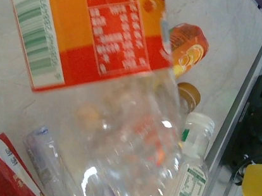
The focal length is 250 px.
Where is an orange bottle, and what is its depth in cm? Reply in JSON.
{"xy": [188, 46], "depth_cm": 31.7}
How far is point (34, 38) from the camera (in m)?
0.083
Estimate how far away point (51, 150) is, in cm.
24.7
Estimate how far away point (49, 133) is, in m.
0.247
